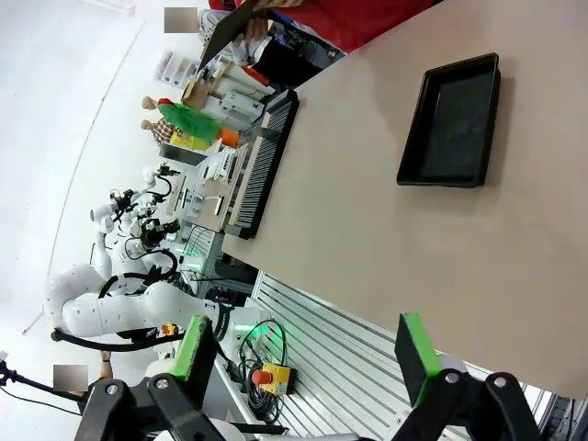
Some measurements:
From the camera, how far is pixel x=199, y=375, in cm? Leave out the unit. 11.2
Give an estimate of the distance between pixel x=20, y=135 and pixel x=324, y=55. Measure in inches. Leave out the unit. 190.2
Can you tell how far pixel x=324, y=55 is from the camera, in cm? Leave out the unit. 352.2
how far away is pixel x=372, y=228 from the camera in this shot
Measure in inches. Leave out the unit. 20.1
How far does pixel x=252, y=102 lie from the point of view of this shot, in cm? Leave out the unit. 529.6
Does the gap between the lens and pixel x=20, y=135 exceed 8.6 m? Nope
